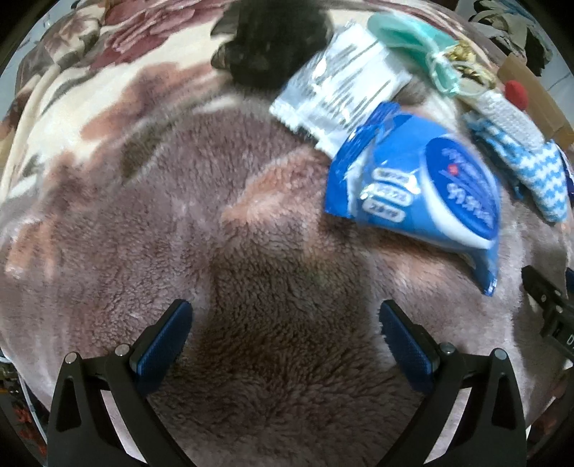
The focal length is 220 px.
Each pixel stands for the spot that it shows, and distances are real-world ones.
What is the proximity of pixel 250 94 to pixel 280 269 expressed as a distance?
107mm

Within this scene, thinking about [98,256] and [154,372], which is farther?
[98,256]

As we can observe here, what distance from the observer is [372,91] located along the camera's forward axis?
0.323ft

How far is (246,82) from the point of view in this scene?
11.8 cm

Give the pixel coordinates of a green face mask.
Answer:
(405, 32)

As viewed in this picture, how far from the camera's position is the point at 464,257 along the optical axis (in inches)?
3.52

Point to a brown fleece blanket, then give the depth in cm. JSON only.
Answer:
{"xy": [150, 230], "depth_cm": 10.6}

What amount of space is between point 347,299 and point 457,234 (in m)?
0.057

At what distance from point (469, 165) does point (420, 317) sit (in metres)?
0.072

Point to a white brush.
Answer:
(509,115)

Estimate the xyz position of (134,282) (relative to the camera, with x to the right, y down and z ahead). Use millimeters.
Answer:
(-81, 23, 97)

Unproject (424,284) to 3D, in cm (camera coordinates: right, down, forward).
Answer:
(6.8, 2.2, 9.2)

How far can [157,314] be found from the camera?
0.095 m

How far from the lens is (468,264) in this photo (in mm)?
90

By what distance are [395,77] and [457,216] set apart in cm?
10.1

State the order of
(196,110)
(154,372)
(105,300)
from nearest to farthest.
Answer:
(154,372)
(105,300)
(196,110)

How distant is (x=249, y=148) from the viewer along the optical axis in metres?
0.110

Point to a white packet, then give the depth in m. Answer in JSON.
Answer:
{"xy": [341, 93], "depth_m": 0.099}

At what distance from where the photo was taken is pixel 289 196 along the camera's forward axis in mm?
108

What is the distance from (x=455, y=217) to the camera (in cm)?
6.8

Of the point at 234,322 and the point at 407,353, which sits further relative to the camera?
the point at 234,322
